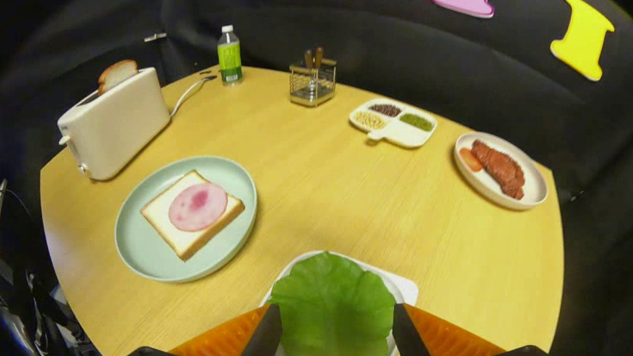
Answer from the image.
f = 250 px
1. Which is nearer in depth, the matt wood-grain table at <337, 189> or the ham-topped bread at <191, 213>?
ham-topped bread
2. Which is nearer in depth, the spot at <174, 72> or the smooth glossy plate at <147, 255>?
smooth glossy plate at <147, 255>
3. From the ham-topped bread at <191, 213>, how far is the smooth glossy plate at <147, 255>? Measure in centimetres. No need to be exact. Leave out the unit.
9
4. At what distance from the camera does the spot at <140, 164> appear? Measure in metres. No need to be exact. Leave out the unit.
0.40
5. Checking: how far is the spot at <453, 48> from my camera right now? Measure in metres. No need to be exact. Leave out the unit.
0.44
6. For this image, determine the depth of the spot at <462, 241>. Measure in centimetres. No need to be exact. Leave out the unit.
28
